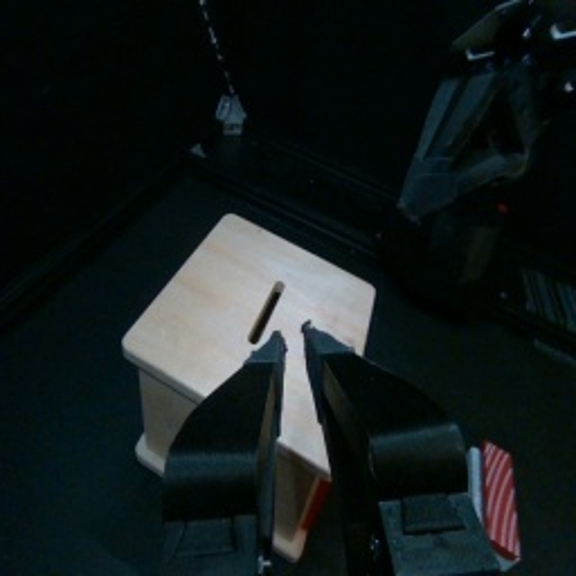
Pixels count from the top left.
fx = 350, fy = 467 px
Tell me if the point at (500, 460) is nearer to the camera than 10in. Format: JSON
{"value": false}
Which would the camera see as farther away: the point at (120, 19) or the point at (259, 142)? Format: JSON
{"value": "point at (259, 142)"}
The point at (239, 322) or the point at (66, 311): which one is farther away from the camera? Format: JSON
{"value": "point at (66, 311)"}
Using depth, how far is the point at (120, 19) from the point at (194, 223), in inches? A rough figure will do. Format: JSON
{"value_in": 8}
